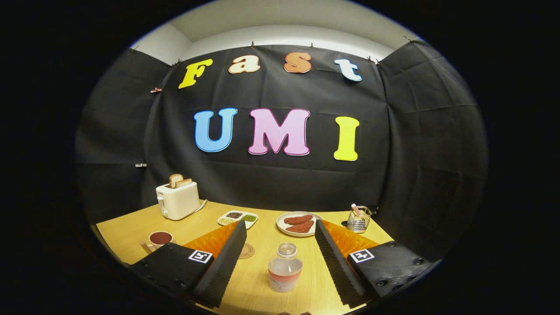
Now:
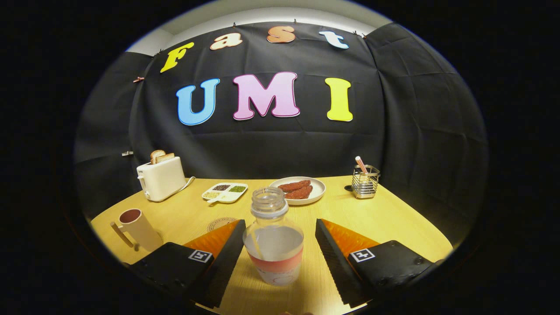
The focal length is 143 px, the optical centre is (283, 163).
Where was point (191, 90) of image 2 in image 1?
[209, 116]
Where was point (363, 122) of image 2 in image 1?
[367, 161]
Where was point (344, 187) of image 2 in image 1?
[341, 222]
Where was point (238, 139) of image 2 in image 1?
[251, 171]
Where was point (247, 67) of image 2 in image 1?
[263, 99]
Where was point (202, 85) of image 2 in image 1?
[220, 112]
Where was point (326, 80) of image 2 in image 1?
[336, 119]
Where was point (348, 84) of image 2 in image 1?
[357, 122]
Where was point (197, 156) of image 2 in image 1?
[212, 181]
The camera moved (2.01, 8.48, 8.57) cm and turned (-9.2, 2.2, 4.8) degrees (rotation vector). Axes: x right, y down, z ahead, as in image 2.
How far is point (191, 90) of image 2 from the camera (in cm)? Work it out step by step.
Same point in image 1: (209, 116)
Lens distortion: too large to triangulate
Depth ≈ 63.1 cm
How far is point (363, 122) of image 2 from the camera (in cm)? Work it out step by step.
Same point in image 1: (367, 161)
Lens distortion: too large to triangulate
Depth ≈ 69.3 cm
